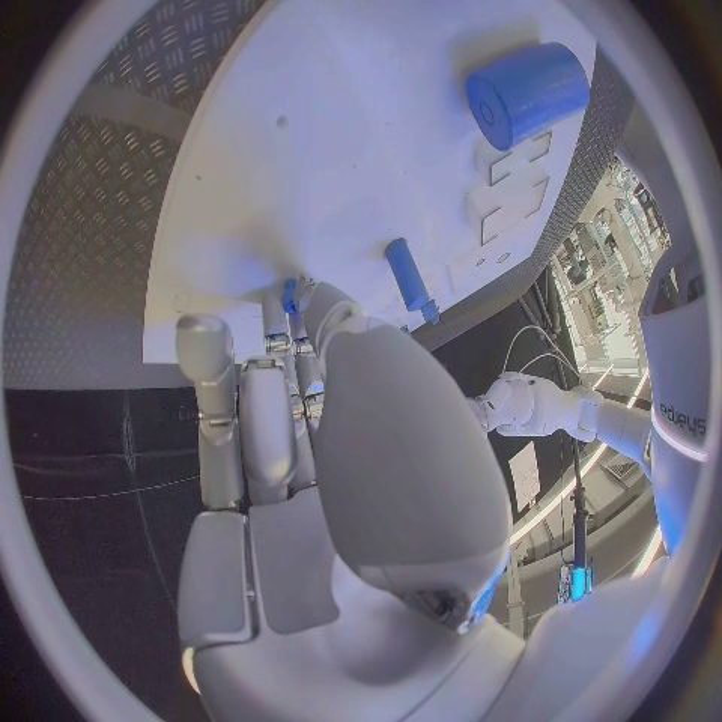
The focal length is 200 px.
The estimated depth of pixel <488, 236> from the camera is 13.6 centimeters.
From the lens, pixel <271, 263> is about 11.4 centimeters away.
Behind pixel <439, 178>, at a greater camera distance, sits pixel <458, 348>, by 65.0 centimeters.
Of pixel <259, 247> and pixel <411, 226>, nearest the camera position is pixel <259, 247>.
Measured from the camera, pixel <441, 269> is 19.8 centimeters away.
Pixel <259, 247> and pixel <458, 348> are 80.0 centimeters apart.
